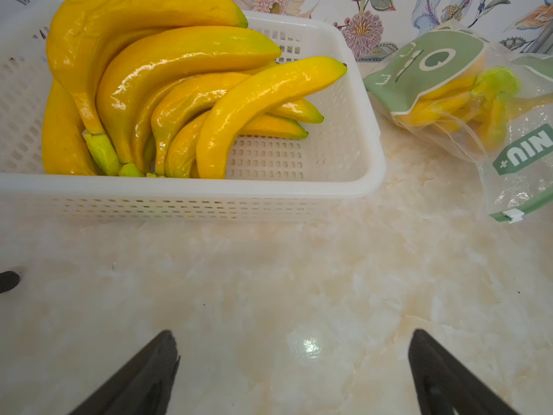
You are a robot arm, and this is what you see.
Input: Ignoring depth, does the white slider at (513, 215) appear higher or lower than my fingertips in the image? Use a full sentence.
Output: The white slider at (513, 215) is higher in the image.
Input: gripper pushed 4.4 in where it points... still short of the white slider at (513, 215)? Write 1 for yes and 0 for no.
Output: 1
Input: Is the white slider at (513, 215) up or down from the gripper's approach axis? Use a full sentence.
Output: In gripper coordinates, pointing straight at the white slider at (513, 215) requires the gripper to move down.
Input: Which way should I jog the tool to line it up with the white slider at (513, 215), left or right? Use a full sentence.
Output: Relative to the gripper, the white slider at (513, 215) is on the right.
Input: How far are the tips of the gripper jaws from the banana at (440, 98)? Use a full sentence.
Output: Right now, the banana at (440, 98) is 31.8 cm from the gripper tips.
